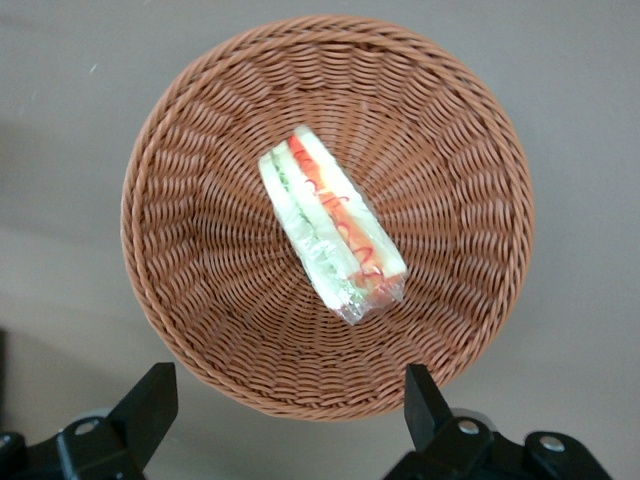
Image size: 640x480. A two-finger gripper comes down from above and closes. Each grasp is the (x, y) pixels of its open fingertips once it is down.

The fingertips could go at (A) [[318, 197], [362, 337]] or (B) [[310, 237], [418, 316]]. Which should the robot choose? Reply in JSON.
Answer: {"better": "A", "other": "slips"}

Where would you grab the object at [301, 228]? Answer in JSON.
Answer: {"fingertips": [[291, 304], [432, 243]]}

